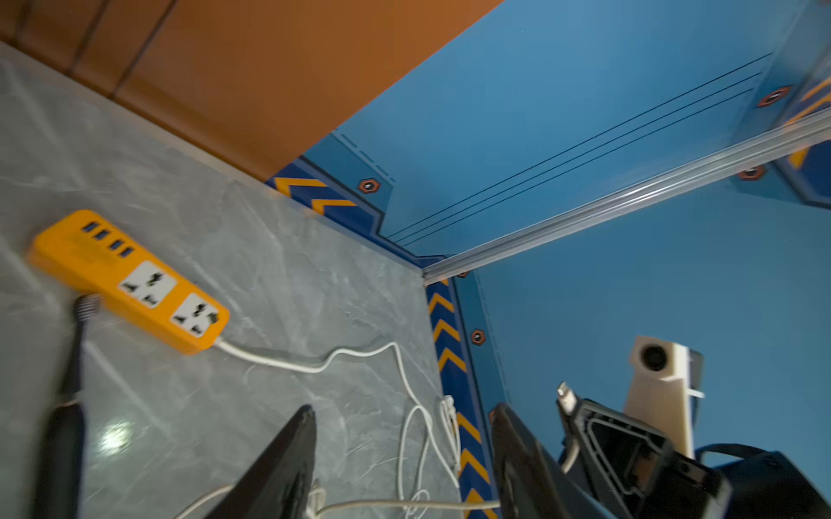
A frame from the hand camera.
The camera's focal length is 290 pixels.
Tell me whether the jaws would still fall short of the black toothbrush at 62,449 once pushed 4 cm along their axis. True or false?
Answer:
True.
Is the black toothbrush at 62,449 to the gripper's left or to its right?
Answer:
Pretty sure it's left.
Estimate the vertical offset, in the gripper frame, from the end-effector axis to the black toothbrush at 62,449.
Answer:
It's 12.7 cm down in the gripper's frame.
